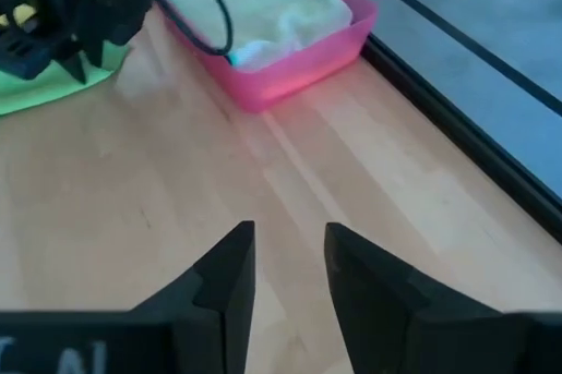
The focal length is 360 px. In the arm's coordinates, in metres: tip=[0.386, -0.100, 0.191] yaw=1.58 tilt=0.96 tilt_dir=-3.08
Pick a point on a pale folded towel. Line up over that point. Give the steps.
Pale folded towel: pixel (285, 17)
Spot straight below the gripper: (291, 349)
Offset right in the image ~ 0.007 m
Offset up in the image ~ 0.336 m
Image right, in the arm's axes = (cos(yaw), sin(yaw)) = (cos(1.58), sin(1.58)) = (-0.009, 1.000)
Image up, in the arm's axes = (-sin(yaw), cos(yaw)) = (-1.000, -0.009)
Move = offset right * image right + offset up * image up = 0.007 * (-0.009, 1.000) + 0.336 * (-1.000, -0.009) = (-0.336, 0.004) m
Target = tip + move = (0.386, -0.100) + (-0.336, 0.004) = (0.050, -0.096) m
Length of the move = sqrt((-0.336)**2 + 0.004**2) = 0.336 m
Already lined up (within 0.02 m)? 0.336 >= 0.02, so no
